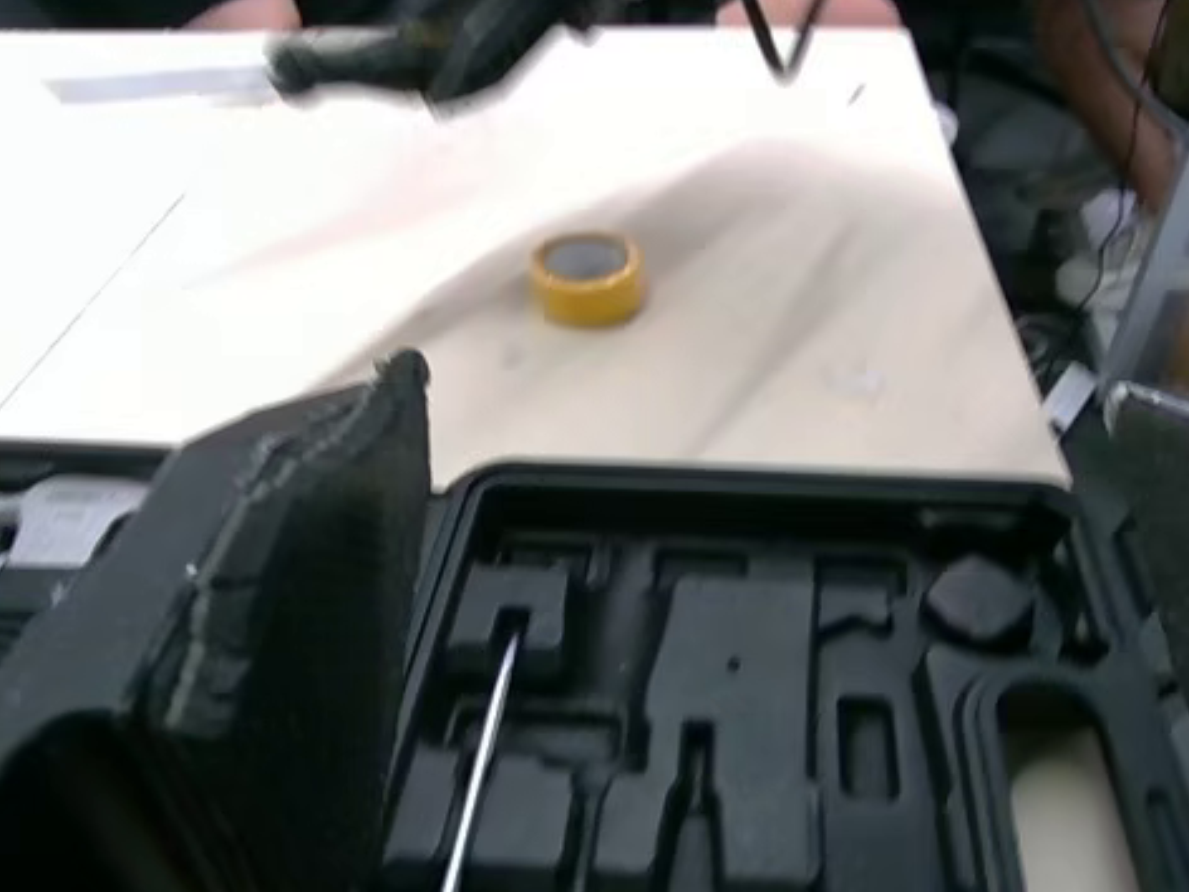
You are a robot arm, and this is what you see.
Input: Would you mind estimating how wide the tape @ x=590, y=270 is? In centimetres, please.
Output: approx. 4.5 centimetres
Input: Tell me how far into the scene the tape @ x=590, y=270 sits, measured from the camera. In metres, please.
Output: approx. 0.397 metres
